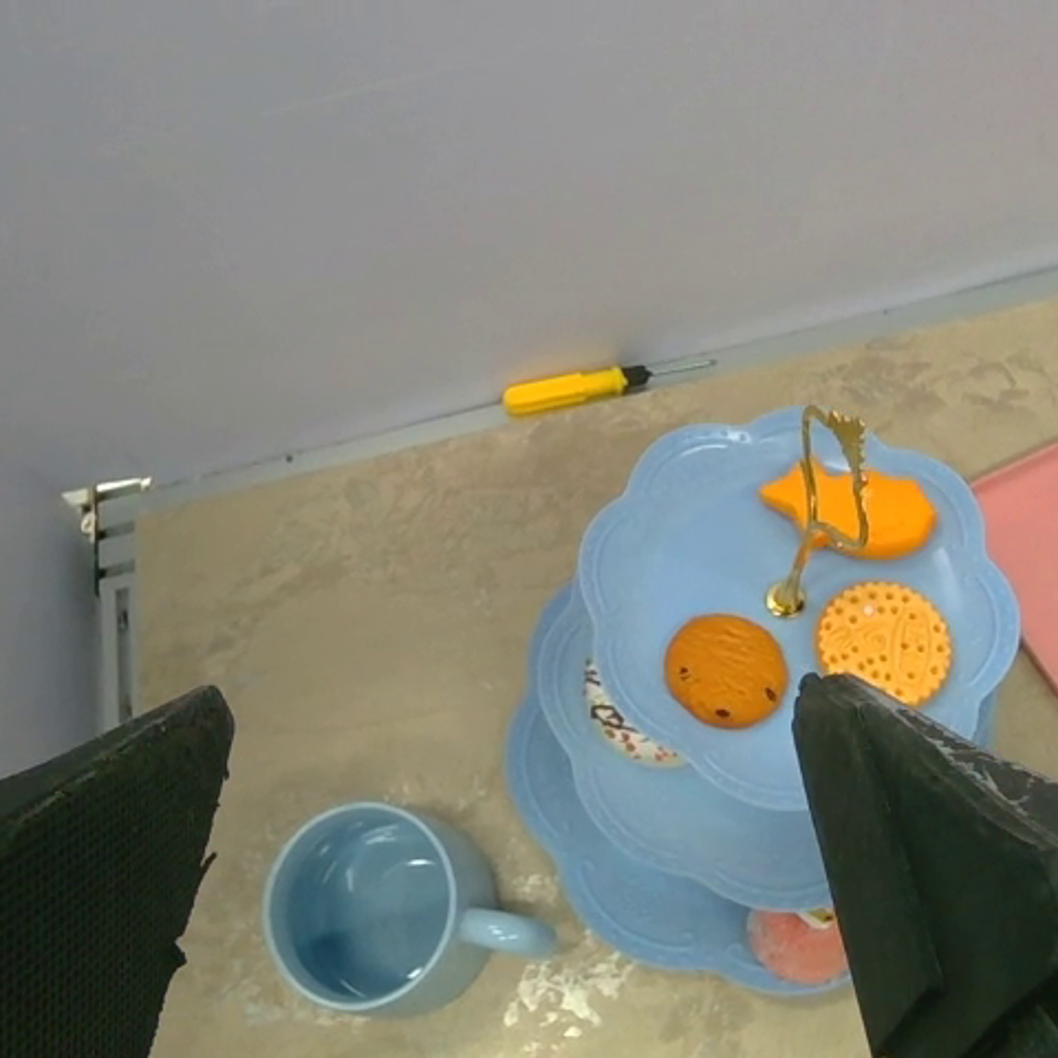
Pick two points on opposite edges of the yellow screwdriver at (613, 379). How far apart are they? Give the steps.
Real span ≈ 14.2 cm
Opposite edges: (503, 404), (705, 359)
Span in pixels = √((705 − 503)² + (404 − 359)²) = 207 px
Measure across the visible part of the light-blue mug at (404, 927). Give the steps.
Real span ≈ 10.4 cm
Opposite edges: (346, 805), (441, 1004)
Span in pixels = √((441 − 346)² + (1004 − 805)²) = 221 px
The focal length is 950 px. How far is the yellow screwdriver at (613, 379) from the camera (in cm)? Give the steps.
Distance = focal length × real span / span in pixels = 950 × 14.2 / 207 = 65.2 cm
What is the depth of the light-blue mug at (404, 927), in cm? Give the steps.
Distance = focal length × real span / span in pixels = 950 × 10.4 / 221 = 44.7 cm
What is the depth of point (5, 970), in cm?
8.9
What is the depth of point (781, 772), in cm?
32.0
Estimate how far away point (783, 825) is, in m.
0.393
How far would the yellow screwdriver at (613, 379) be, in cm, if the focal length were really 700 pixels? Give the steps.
Distance = focal length × real span / span in pixels = 700 × 14.2 / 207 = 48.0 cm
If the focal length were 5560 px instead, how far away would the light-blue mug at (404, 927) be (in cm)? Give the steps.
Distance = focal length × real span / span in pixels = 5560 × 10.4 / 221 = 261.6 cm
